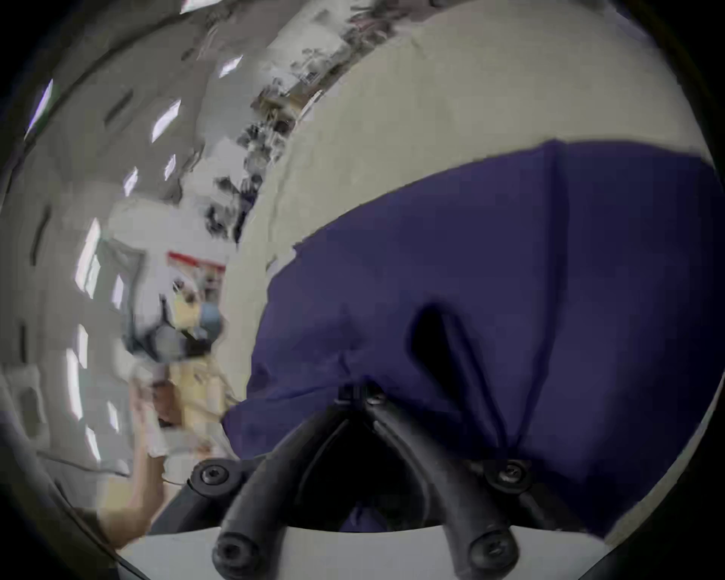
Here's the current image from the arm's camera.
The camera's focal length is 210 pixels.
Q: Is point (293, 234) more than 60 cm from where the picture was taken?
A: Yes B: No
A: B: No
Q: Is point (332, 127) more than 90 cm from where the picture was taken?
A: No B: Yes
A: A: No
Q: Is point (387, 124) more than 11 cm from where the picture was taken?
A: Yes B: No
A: A: Yes
